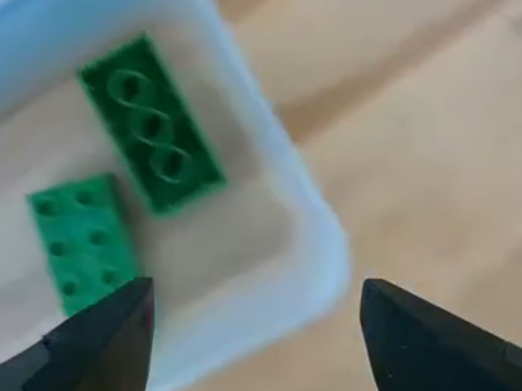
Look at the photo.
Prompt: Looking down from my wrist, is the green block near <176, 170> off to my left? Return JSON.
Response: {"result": true}

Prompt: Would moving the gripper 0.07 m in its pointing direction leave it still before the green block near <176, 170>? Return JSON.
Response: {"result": true}

